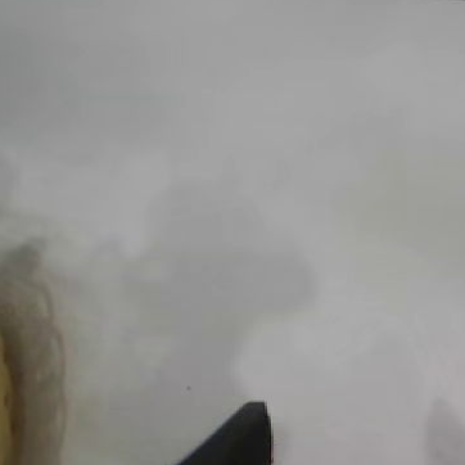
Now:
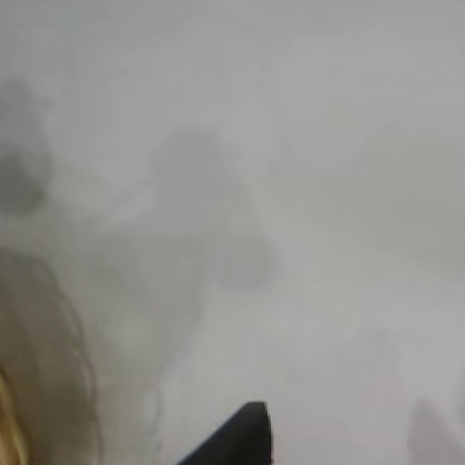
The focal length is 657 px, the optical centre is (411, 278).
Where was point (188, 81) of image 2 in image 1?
[205, 101]
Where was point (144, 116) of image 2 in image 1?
[164, 136]
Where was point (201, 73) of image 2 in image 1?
[217, 93]
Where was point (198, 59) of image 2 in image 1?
[214, 79]
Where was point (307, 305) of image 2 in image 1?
[326, 315]
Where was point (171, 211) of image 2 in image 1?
[192, 227]
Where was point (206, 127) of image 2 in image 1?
[224, 145]
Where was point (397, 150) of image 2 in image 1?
[411, 161]
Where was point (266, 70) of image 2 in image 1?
[281, 86]
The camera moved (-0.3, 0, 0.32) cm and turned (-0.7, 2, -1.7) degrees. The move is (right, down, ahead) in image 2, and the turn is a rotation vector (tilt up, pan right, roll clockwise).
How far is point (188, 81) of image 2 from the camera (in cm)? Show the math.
Match in image 1: (205, 101)
Lens distortion: small
Corrected for the turn = (205, 101) rotated by (0.7, -2, 1.7) degrees = (184, 84)
Shift in x = 184 - 188 = -4 px, too small to triangulate
Depth ≈ 36.9 cm
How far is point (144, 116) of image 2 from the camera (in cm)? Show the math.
Match in image 1: (164, 136)
Lens distortion: small
Corrected for the turn = (164, 136) rotated by (0.7, -2, 1.7) degrees = (141, 118)
Shift in x = 141 - 144 = -3 px, too small to triangulate
Depth ≈ 36.2 cm
